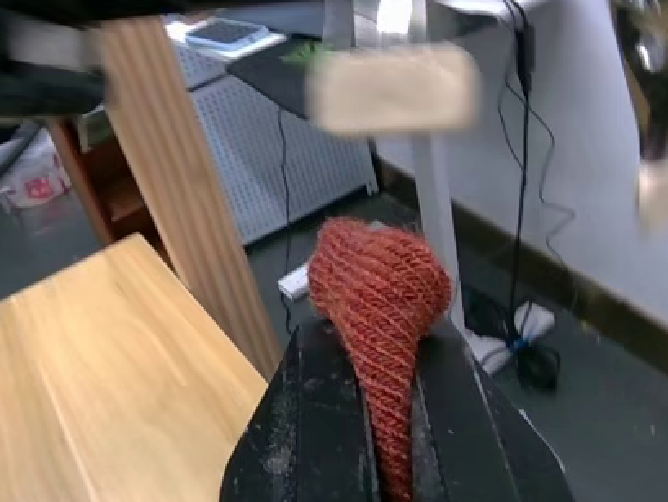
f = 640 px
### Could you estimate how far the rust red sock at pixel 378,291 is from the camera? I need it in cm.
Maybe 7.4 centimetres.

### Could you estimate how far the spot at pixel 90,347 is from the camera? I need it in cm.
Maybe 39.9 centimetres.

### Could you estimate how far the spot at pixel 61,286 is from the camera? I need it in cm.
Maybe 46.5 centimetres.

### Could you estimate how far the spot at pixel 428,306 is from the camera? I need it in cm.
Maybe 7.5 centimetres.

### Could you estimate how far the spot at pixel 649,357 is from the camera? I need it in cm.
Maybe 106.0 centimetres.

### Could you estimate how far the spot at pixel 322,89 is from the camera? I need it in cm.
Maybe 9.2 centimetres.

